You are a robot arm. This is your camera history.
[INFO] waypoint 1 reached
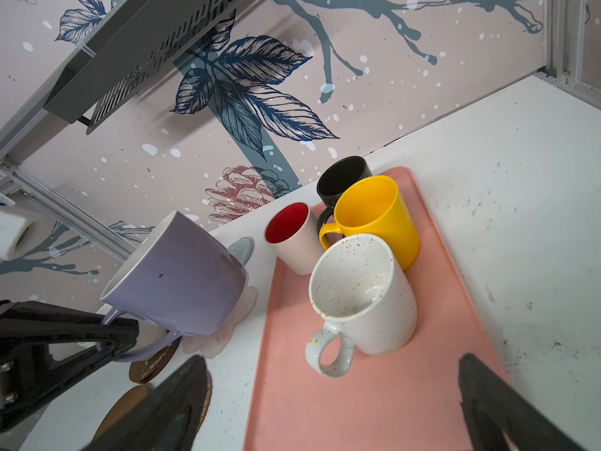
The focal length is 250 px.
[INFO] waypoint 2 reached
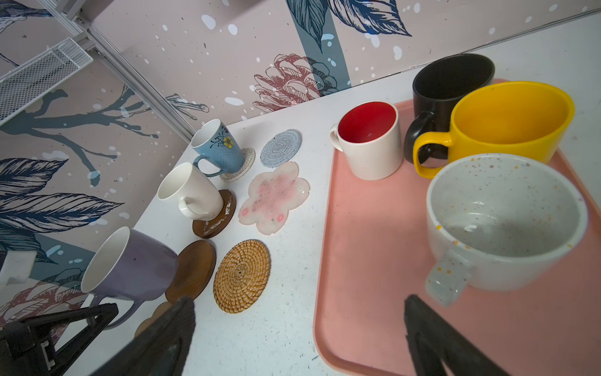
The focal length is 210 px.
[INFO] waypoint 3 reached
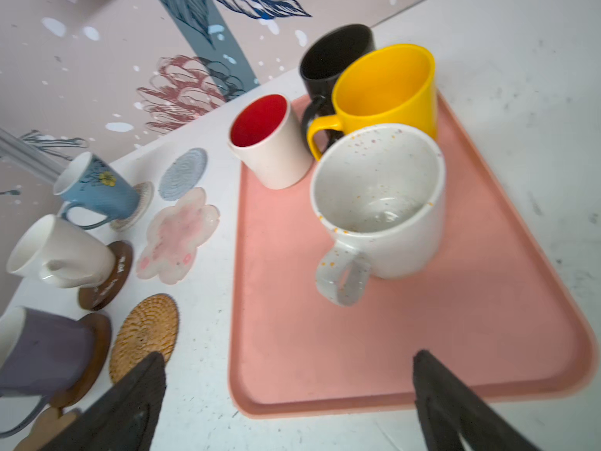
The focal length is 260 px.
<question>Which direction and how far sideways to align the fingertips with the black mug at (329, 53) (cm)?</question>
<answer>5.1 cm right.</answer>
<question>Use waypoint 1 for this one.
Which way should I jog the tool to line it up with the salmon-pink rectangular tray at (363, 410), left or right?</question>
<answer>Right.</answer>
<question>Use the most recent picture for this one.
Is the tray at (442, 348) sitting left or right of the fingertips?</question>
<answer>Right.</answer>
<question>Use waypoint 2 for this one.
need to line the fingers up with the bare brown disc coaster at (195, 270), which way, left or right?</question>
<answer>Left.</answer>
